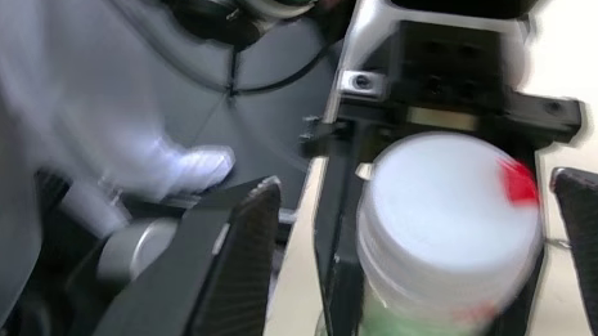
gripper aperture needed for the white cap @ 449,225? roughly 3.4 cm
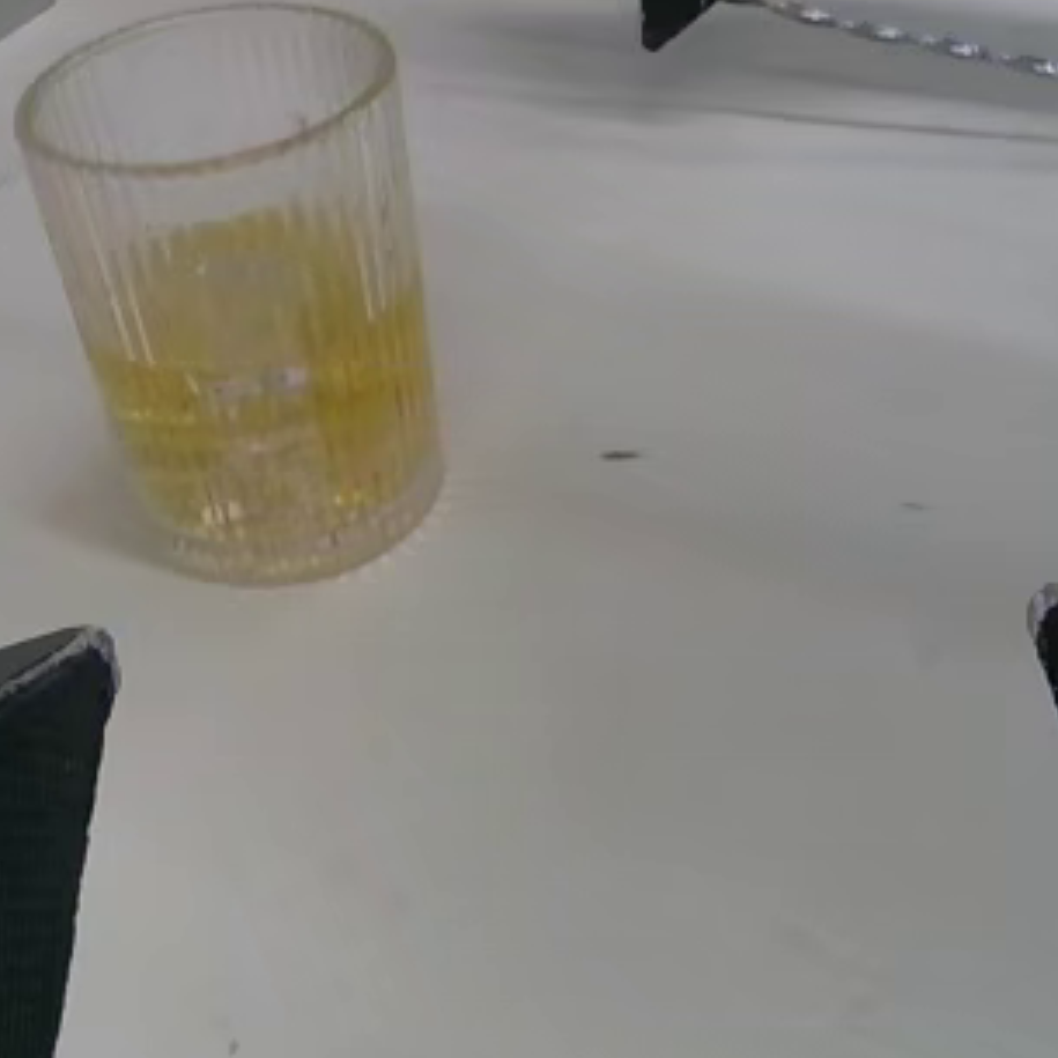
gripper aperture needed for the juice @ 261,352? roughly 6.1 cm
